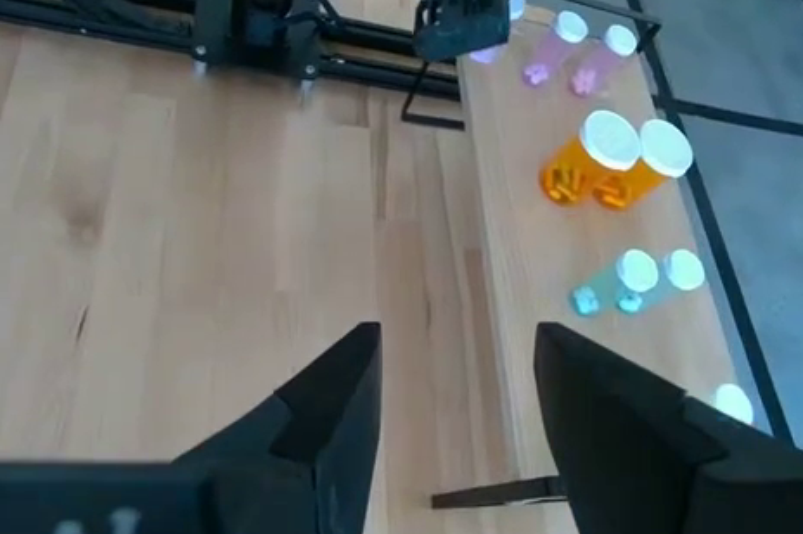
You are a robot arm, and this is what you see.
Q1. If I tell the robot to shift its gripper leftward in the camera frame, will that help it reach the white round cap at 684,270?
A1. No

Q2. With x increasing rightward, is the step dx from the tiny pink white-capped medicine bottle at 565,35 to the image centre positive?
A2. No

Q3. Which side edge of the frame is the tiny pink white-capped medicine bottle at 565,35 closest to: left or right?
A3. Right

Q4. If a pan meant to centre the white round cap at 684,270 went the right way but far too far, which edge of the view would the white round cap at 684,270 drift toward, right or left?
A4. Left

